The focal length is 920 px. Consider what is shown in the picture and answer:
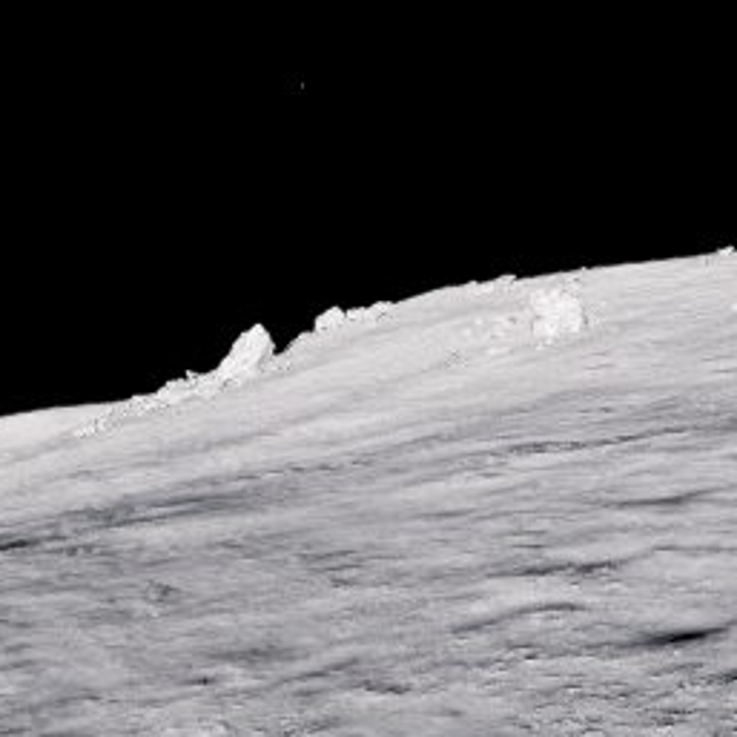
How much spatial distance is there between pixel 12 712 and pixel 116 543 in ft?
33.4

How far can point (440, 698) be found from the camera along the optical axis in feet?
25.6

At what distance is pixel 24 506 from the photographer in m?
35.1

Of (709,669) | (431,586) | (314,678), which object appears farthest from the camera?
(431,586)

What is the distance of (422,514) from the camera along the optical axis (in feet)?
52.7

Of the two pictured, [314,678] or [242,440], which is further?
[242,440]

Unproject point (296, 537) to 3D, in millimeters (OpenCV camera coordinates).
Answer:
(-997, 2680, 16371)

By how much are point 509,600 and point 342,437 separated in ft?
76.8

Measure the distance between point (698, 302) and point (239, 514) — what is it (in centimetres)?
2962

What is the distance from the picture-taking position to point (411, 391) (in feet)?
133

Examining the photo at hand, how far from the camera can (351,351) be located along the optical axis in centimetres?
5486

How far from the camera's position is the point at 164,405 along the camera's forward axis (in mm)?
57537

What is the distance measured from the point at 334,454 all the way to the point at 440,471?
8.78 meters

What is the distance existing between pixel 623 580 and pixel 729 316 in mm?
30625

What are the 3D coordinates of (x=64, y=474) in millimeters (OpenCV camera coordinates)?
(-12323, 4084, 43452)

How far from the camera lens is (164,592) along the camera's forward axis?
46.5 ft

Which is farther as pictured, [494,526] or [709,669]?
[494,526]

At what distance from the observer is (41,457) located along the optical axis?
2064 inches

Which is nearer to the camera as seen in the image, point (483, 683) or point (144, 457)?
point (483, 683)

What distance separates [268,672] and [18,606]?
7.14m

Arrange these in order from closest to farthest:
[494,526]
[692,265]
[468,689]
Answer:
[468,689], [494,526], [692,265]

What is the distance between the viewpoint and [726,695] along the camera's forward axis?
21.6 ft

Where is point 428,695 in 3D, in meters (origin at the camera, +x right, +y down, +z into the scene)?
(0.58, 2.56, 7.94)
